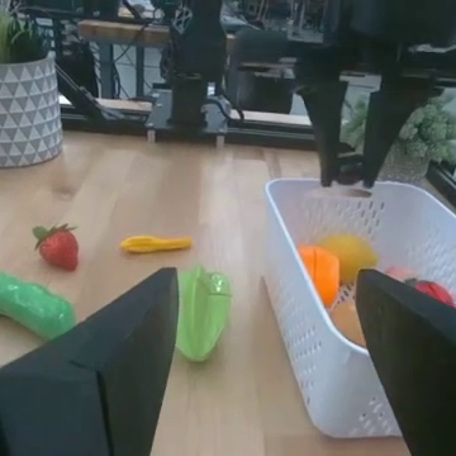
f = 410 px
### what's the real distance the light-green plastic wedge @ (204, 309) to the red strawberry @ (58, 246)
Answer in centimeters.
14.6 cm

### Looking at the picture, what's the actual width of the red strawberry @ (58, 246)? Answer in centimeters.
3.2 cm

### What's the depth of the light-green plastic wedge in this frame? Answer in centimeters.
28.8 cm

